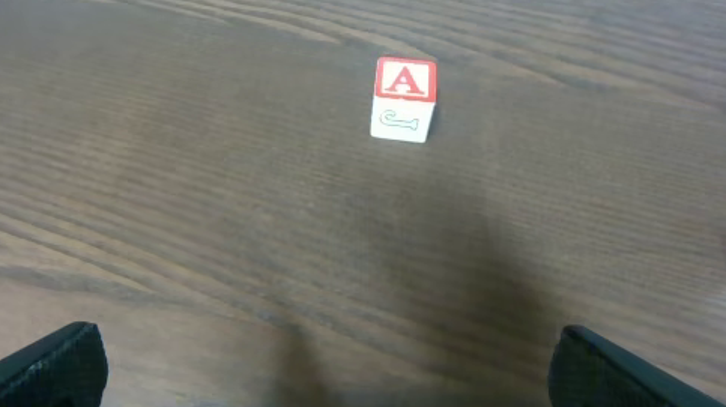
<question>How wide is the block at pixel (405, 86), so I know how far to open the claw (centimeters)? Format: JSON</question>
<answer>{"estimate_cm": 2.9}</answer>
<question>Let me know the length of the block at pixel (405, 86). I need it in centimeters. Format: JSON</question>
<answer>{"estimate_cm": 4.2}</answer>
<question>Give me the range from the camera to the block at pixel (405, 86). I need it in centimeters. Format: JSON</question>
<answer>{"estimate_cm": 24.0}</answer>
